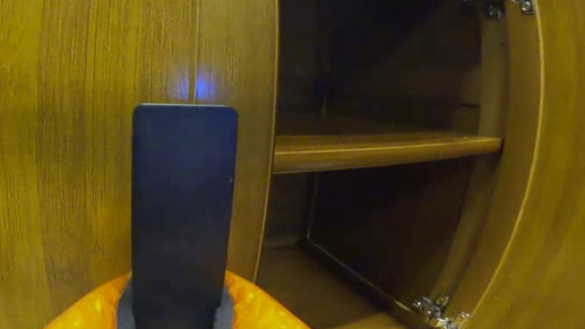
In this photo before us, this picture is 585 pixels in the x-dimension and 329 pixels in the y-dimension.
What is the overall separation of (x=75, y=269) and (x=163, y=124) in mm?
107

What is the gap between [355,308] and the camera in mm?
469

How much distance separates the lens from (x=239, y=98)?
157 mm

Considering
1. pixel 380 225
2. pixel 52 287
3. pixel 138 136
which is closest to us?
pixel 138 136

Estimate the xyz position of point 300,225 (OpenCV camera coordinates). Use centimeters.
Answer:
(1.9, 12.5, 65.7)

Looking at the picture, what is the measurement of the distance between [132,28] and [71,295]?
5.94 inches

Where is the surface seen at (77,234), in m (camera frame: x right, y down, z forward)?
(-0.094, 0.040, 0.142)

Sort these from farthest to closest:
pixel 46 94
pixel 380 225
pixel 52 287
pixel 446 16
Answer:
pixel 380 225
pixel 446 16
pixel 52 287
pixel 46 94

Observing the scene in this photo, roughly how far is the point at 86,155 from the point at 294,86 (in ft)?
1.62

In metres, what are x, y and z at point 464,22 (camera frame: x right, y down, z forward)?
(0.207, -0.161, 0.347)

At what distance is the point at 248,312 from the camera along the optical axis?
0.11m

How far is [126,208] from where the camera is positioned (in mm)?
149

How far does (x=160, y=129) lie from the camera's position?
100 mm

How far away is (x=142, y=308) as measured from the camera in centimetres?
10.4

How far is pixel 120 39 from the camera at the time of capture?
0.13 metres

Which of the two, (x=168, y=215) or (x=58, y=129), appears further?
(x=58, y=129)

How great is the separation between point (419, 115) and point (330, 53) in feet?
0.74

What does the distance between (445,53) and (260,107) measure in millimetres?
318

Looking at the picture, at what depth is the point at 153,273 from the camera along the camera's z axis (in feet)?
0.34

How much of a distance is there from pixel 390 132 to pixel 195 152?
0.913 feet

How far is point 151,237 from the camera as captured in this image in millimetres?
103

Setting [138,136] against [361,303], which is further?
[361,303]

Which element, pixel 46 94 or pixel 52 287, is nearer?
pixel 46 94
